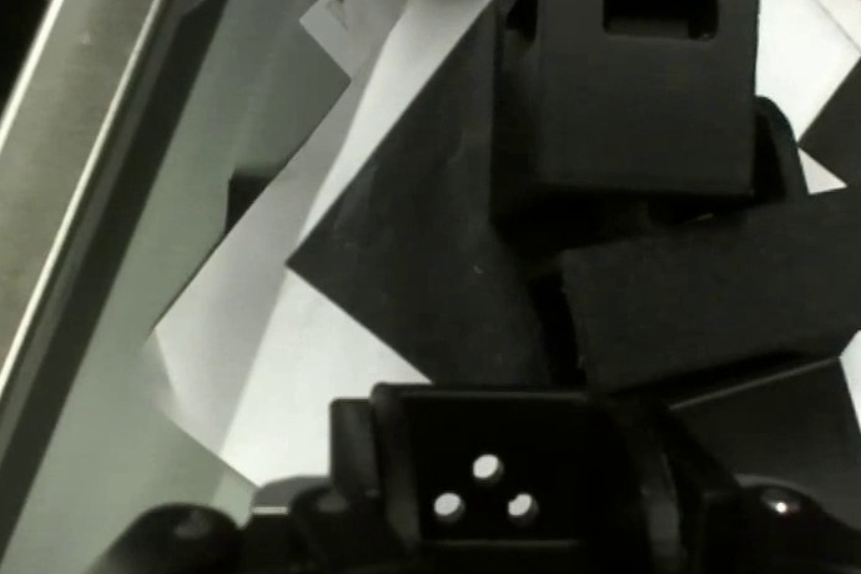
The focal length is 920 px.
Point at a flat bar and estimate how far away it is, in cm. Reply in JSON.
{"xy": [746, 280], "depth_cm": 19.3}
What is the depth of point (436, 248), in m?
0.223
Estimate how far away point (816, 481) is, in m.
0.184
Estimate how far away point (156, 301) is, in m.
0.219
